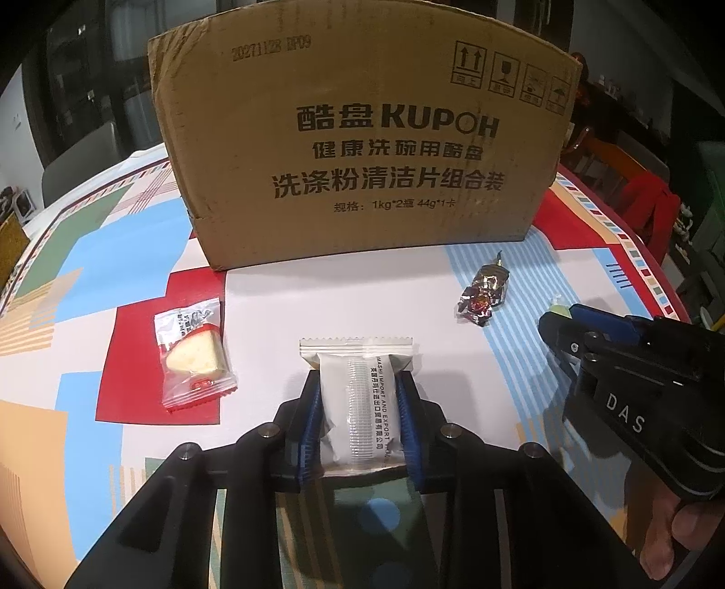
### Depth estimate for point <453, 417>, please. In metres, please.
0.118 meters.

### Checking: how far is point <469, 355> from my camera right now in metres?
0.137 meters.

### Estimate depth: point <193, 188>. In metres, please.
0.114 meters.

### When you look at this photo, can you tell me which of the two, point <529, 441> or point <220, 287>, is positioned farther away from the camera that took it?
Point <220, 287>.

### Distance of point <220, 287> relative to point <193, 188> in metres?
0.066 meters.

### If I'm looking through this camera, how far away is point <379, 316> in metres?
0.151 meters.

